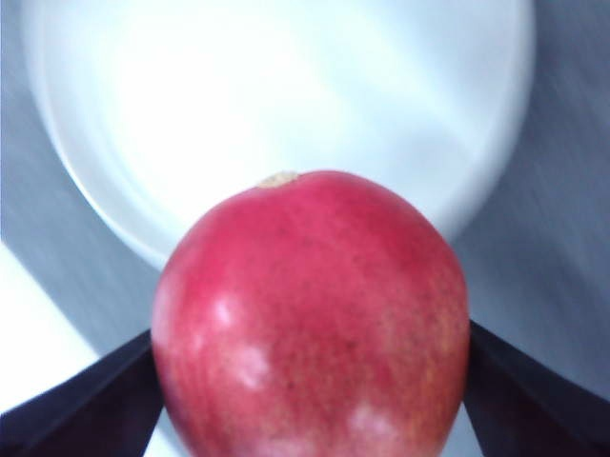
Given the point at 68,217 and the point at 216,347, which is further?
the point at 68,217

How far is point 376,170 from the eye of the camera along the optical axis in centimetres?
19.6

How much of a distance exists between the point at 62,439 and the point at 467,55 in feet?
0.630

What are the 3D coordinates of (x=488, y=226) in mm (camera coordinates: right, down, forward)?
(78, -1, 192)

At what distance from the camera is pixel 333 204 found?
9.1cm

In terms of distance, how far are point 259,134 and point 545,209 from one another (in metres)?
0.131

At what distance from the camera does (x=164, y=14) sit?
0.656 feet

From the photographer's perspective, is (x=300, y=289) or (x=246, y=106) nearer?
(x=300, y=289)

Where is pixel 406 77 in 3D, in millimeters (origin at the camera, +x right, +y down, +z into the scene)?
(41, -66, 190)

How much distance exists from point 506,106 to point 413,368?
14.6cm

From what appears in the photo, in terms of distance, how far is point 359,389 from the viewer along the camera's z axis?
0.258ft

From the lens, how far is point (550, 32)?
0.182 metres

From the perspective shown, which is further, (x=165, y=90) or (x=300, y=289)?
(x=165, y=90)

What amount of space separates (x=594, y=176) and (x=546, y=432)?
143mm

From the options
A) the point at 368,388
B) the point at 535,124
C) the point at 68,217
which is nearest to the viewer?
the point at 368,388

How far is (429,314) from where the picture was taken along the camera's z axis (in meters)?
0.087

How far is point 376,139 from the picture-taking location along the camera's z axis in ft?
0.637

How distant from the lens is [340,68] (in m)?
0.193

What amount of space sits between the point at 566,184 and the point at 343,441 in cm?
16.1

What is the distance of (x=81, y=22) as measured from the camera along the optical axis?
0.671 ft

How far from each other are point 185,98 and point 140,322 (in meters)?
0.113

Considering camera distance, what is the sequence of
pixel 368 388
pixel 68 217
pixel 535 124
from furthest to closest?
pixel 68 217
pixel 535 124
pixel 368 388

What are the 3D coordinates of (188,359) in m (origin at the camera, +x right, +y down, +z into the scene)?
(-0.025, 0.026, 0.085)
